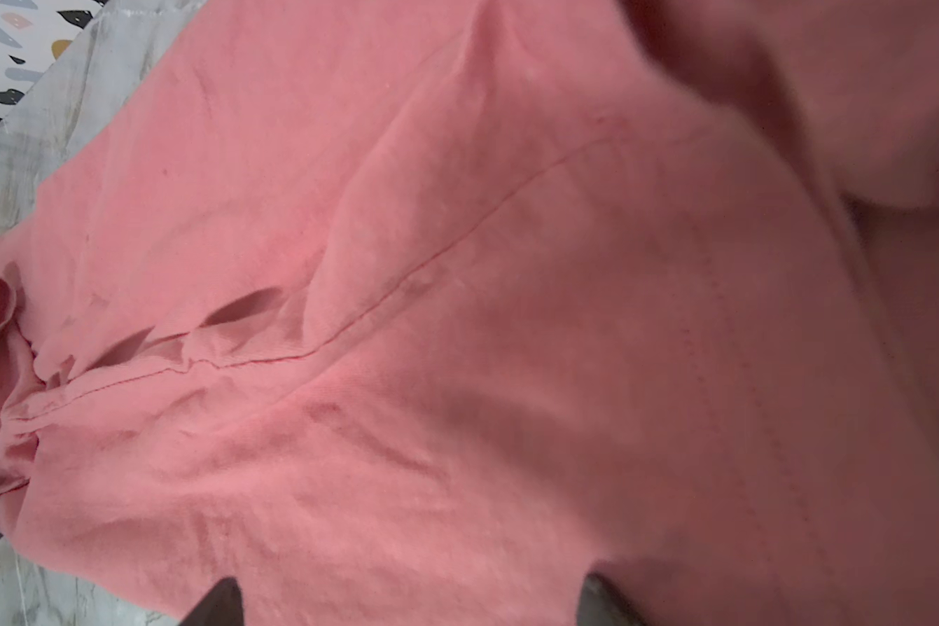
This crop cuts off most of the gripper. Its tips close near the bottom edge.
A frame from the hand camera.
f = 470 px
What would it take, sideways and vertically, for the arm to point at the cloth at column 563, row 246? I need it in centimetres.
3.3 cm to the right, 5.8 cm up
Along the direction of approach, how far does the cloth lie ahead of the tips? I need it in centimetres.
3.2 cm
